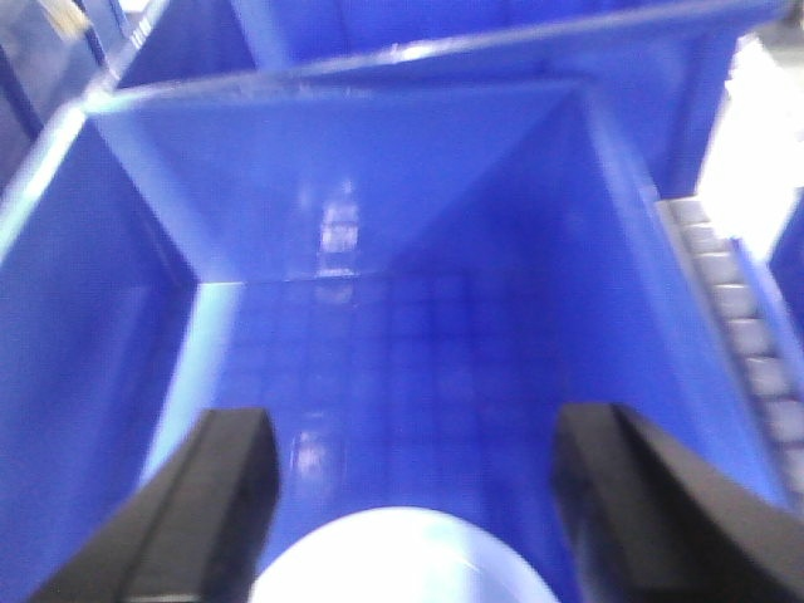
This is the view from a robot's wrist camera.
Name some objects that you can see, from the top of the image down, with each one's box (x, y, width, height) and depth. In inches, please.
blue plastic bin: [102, 0, 684, 197], 16.8 in
blue plastic bin: [0, 80, 785, 523], 19.9 in

